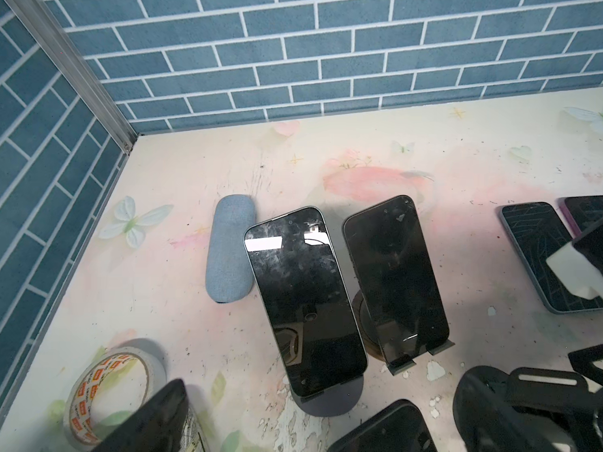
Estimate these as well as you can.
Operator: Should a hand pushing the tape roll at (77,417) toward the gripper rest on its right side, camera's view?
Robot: no
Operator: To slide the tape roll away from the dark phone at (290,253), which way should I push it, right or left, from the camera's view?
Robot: left
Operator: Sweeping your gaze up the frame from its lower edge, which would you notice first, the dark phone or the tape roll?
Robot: the tape roll
